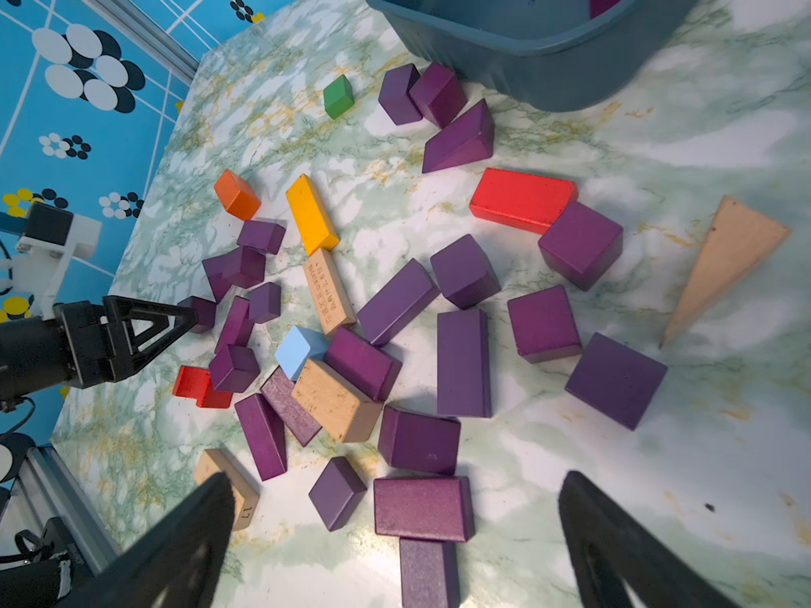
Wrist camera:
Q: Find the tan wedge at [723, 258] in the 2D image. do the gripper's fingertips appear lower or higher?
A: lower
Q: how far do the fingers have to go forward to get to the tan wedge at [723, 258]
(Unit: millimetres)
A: 73
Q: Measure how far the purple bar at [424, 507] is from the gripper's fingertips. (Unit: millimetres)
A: 114
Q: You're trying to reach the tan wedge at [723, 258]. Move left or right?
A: right
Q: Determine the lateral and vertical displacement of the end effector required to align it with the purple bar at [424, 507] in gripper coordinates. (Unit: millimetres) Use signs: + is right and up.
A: 20, -96
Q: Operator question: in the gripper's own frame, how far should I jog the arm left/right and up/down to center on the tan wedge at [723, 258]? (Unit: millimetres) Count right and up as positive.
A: 140, 38
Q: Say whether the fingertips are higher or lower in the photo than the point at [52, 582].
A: higher
